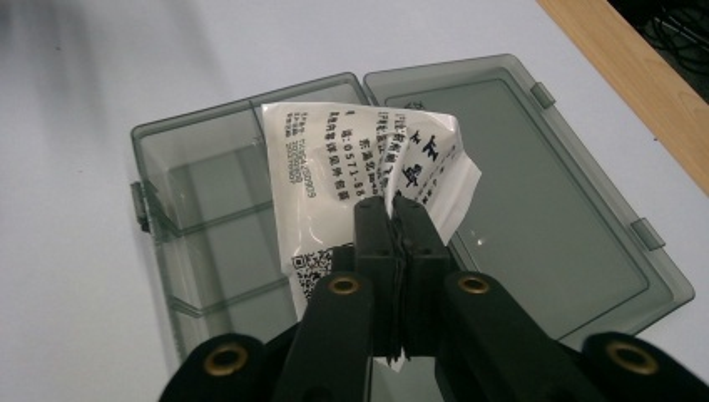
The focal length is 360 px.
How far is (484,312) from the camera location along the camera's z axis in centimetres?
6.2

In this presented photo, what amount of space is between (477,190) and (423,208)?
162 millimetres

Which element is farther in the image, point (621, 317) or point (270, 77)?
point (270, 77)

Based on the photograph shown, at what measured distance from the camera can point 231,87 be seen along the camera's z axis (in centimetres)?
26.0

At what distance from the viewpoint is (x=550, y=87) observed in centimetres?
28.6

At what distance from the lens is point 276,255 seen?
0.692 ft

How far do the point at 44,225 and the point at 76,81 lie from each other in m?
0.107

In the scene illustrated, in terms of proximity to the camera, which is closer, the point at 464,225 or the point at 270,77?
the point at 464,225

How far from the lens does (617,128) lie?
0.898 feet

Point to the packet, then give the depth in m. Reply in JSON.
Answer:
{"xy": [335, 171], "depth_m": 0.092}

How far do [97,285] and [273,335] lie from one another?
0.329ft

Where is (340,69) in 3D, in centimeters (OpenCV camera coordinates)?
(-1.0, -10.0, 27.6)

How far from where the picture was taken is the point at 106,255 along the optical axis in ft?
0.669

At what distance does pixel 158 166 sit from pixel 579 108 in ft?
1.006

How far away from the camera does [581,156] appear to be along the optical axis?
260 millimetres

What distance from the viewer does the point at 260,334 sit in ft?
0.634

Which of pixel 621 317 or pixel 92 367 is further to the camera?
pixel 621 317

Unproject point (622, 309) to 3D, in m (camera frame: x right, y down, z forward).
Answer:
(0.162, 0.065, 0.217)

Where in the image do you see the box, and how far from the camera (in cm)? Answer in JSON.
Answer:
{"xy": [199, 243], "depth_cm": 21.1}
